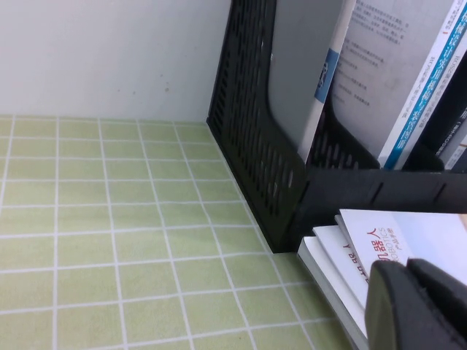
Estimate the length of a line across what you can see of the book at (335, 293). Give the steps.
Physical size ≈ 2.0 cm
Endpoints: (327, 299), (347, 286)
Apparent size = sqrt((347 - 327)^2 + (299 - 286)^2) = 24 px
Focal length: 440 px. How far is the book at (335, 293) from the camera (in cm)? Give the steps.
Distance = focal length * physical size / apparent size = 440 * 2.0 / 24 = 36.7 cm
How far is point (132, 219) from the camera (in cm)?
44.4
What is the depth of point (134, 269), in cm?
39.2
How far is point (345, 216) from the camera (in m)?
0.425
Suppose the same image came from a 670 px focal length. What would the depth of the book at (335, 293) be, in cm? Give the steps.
Distance = focal length * physical size / apparent size = 670 * 2.0 / 24 = 55.8 cm
